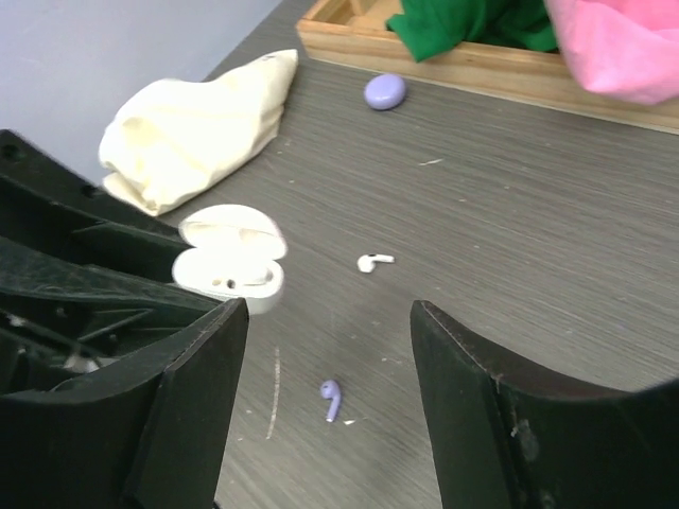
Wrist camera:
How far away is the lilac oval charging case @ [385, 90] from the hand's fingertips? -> 0.402 m
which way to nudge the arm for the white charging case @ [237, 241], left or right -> Left
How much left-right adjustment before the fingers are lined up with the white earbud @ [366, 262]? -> Right by 0.033 m
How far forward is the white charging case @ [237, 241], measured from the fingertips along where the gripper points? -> 0.042 m
